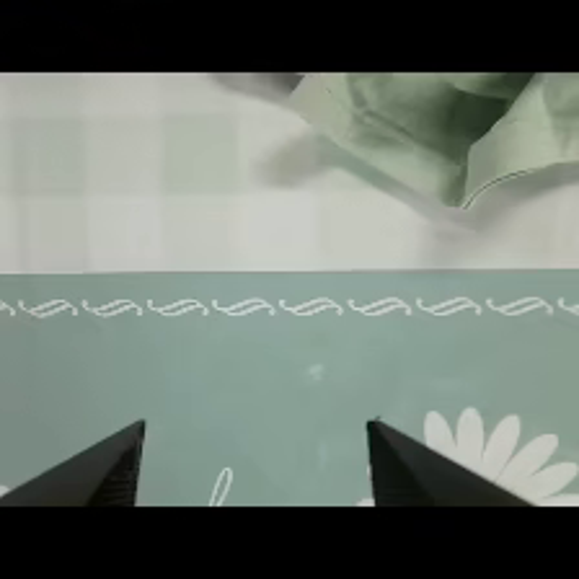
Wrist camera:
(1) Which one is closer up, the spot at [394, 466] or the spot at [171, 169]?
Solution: That would be the spot at [394, 466].
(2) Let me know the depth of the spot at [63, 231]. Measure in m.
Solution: Estimated at 0.316 meters.
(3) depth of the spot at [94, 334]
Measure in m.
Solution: Maybe 0.322 meters.
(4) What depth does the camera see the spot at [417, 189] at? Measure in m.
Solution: It's about 0.301 meters away.
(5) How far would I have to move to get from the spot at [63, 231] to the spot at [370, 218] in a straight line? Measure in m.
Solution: Around 0.162 meters.
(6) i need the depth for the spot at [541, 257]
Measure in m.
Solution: Somewhere near 0.302 meters.
